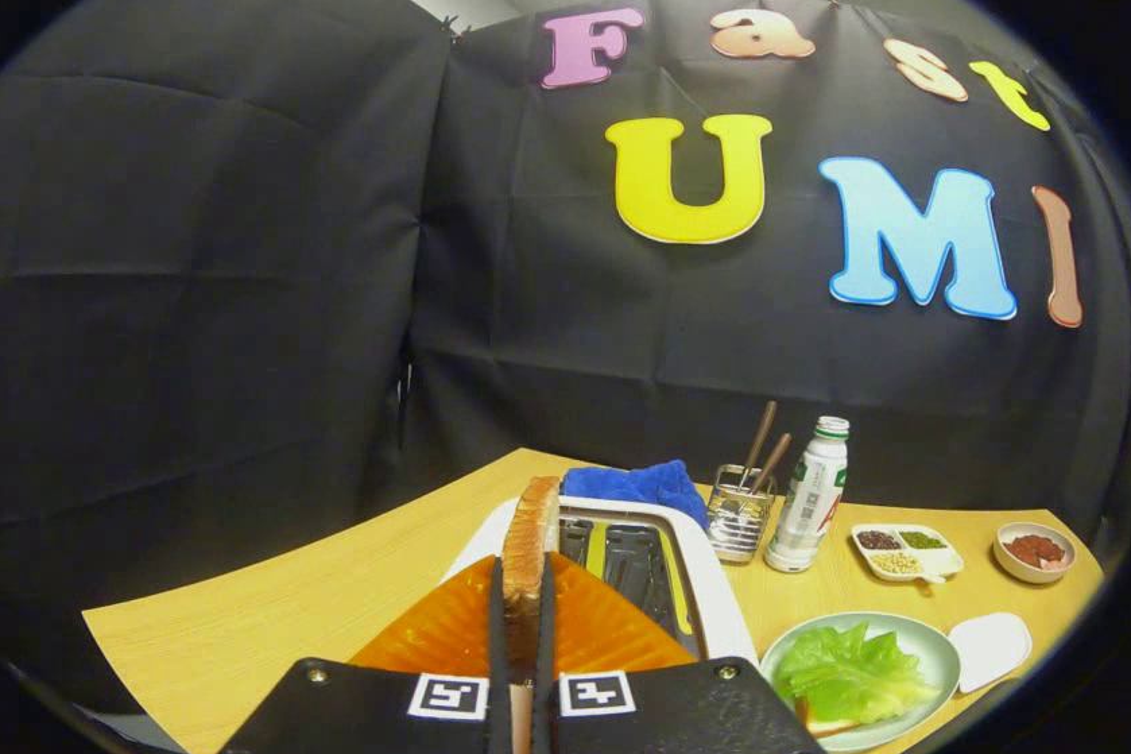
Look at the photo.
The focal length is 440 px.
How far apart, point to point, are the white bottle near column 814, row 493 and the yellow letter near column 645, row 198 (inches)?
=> 24.7 in
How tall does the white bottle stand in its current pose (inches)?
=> 7.6 in
